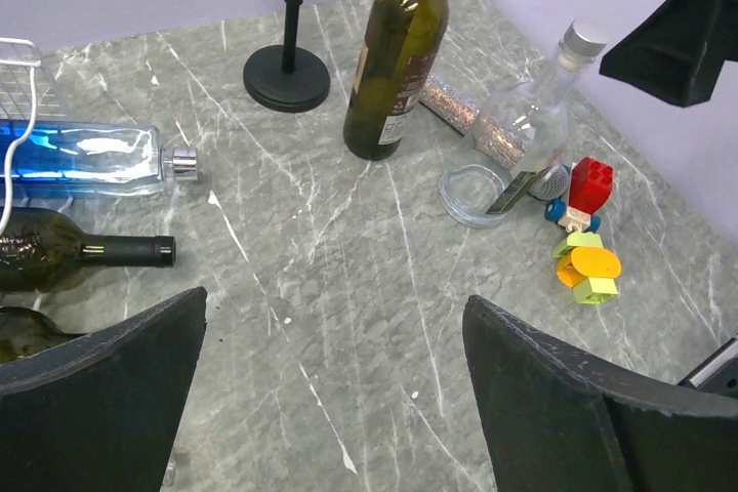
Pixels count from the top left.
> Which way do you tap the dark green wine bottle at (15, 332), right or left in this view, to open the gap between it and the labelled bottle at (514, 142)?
Left.
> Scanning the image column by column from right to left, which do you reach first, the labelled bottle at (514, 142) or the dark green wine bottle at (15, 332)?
The labelled bottle.
